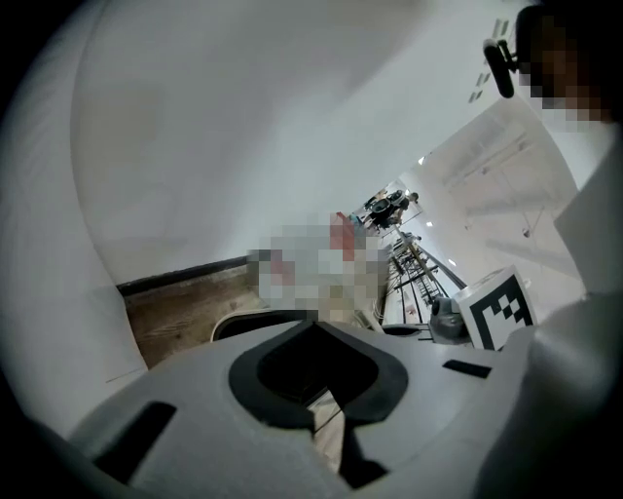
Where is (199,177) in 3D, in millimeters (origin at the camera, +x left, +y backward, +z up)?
(202, -212, 129)

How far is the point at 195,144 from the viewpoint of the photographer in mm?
158

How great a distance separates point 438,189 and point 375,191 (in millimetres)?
4710

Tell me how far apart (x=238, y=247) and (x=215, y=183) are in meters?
0.340

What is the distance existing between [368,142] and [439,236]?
5.494 metres

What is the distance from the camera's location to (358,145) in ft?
1.227

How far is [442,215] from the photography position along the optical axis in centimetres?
377.3

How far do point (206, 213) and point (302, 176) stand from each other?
26.7 cm

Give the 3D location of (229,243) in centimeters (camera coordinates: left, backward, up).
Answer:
(29.1, -48.2, 2.2)

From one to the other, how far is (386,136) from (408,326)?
0.544 meters

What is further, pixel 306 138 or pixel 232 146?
pixel 306 138

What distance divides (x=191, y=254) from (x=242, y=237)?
185 mm

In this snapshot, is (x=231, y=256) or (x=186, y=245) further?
(x=231, y=256)

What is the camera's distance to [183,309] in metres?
0.431

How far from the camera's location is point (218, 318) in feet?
1.691

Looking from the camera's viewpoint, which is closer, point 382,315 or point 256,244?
point 256,244

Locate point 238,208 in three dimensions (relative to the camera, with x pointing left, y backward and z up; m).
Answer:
(0.190, -0.356, 0.108)

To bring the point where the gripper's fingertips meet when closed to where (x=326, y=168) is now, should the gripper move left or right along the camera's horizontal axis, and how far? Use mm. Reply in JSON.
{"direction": "right", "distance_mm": 38}

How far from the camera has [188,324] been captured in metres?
0.420

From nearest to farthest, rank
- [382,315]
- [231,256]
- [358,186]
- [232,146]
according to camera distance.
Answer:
[232,146] < [231,256] < [358,186] < [382,315]

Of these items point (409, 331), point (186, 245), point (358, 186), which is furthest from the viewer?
point (358, 186)

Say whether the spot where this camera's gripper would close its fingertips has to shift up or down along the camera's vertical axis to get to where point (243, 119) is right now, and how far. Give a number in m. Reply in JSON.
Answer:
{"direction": "up", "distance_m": 0.253}

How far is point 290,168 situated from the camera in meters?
0.332

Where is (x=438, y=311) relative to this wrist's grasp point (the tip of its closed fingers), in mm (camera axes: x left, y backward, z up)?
(-135, -18, -17)

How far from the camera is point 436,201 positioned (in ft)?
12.385

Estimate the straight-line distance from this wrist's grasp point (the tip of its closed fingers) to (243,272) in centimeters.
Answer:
70.7

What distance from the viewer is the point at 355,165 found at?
0.474 m
